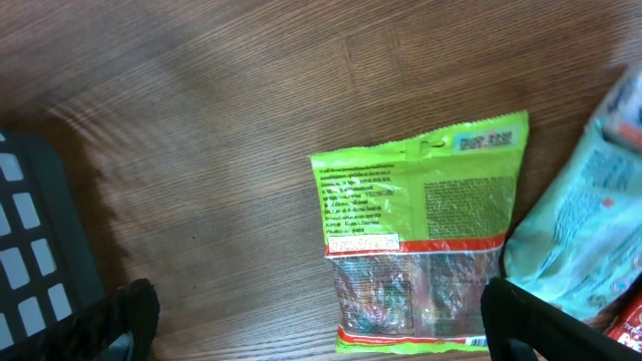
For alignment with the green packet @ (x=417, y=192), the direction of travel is right.
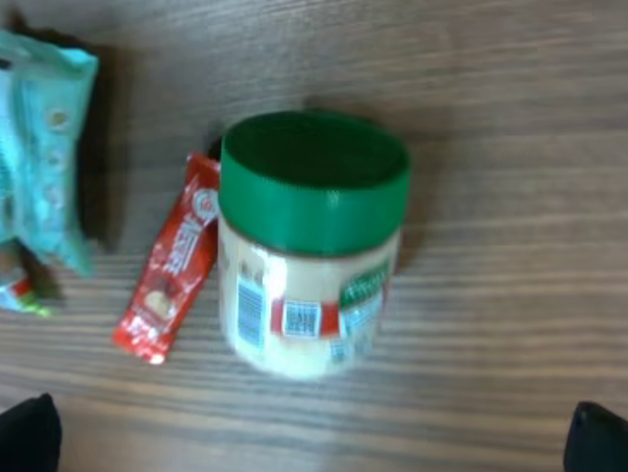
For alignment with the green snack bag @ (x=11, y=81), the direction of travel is left.
